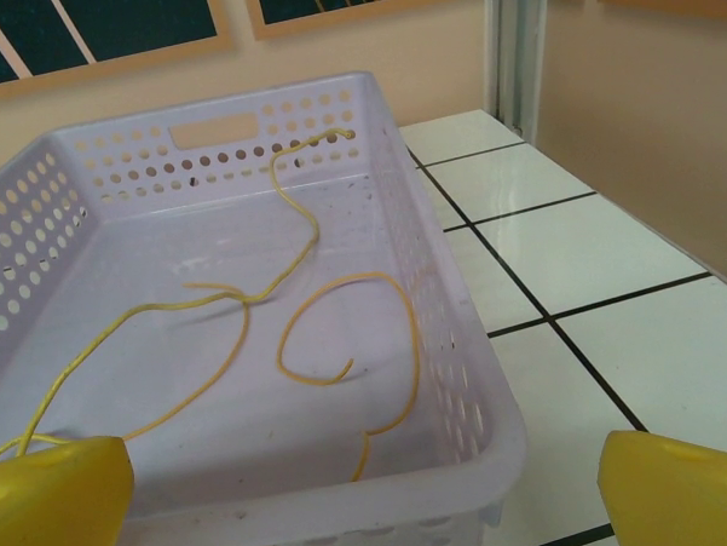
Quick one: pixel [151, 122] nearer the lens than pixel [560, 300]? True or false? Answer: false
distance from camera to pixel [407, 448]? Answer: around 7.6 in
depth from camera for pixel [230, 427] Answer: around 8.5 in
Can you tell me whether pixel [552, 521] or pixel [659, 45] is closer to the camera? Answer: pixel [552, 521]
